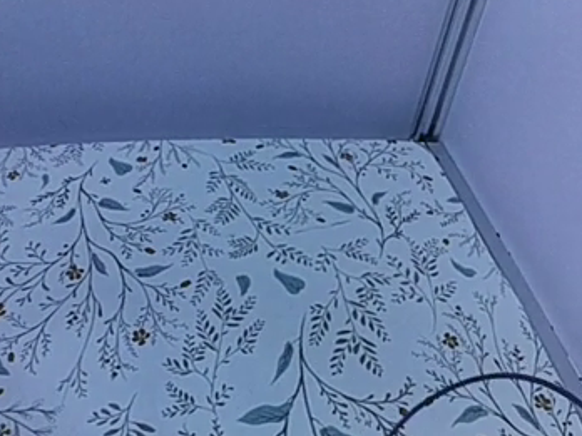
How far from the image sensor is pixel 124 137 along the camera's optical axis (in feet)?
2.23

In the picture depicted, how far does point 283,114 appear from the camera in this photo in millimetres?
698

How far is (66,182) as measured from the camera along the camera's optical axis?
1.791 ft

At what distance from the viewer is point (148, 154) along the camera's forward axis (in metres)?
0.59

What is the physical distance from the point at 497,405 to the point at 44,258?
39.5cm

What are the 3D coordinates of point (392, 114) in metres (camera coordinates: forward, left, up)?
(0.724, -0.129, 0.135)

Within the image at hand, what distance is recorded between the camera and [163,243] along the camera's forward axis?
0.50m

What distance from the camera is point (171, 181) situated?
0.56 m

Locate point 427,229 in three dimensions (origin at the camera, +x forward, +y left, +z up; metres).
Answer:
(0.555, -0.135, -0.011)

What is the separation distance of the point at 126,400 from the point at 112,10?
0.41 m

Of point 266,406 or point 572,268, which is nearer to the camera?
point 266,406

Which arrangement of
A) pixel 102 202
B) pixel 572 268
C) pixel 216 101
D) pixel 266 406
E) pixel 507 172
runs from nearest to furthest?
pixel 266 406 → pixel 572 268 → pixel 102 202 → pixel 507 172 → pixel 216 101

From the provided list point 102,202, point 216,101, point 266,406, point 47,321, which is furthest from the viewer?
point 216,101

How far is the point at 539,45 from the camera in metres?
0.51

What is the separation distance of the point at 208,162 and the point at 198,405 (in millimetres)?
284

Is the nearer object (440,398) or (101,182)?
(440,398)

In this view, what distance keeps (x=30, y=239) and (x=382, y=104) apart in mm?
448

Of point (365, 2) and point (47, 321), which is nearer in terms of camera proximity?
point (47, 321)

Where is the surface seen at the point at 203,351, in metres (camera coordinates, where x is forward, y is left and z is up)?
(0.416, 0.067, -0.099)

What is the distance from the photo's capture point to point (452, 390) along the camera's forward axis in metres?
0.41

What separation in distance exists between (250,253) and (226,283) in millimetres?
42

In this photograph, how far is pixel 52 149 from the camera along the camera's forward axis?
23.03 inches

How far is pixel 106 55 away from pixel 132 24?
48 millimetres
